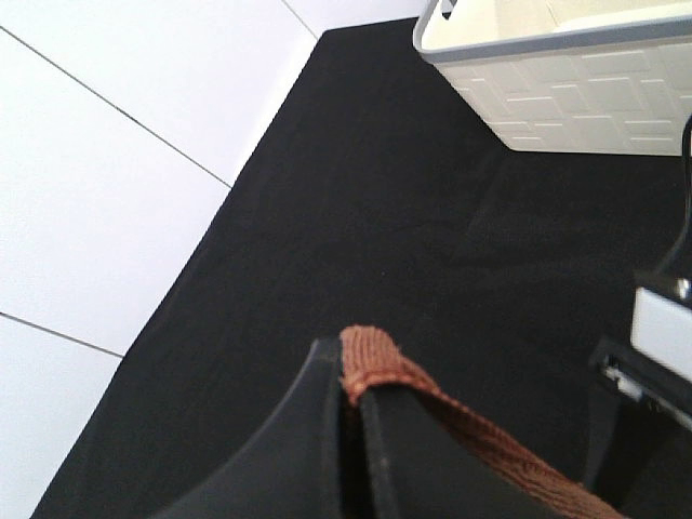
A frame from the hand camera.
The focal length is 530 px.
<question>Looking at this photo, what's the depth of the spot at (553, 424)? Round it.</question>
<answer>0.52 meters</answer>
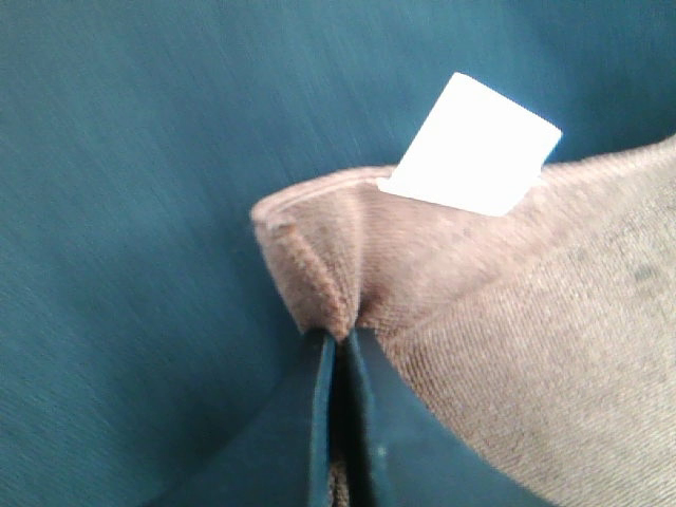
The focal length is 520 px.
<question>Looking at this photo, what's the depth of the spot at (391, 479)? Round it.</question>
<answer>0.06 meters</answer>
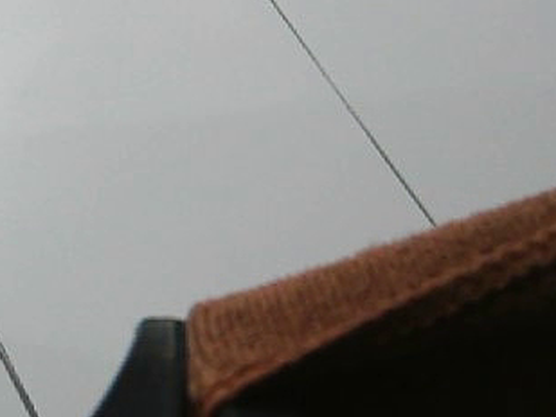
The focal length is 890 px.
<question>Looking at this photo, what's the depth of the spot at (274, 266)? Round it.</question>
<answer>0.76 meters</answer>
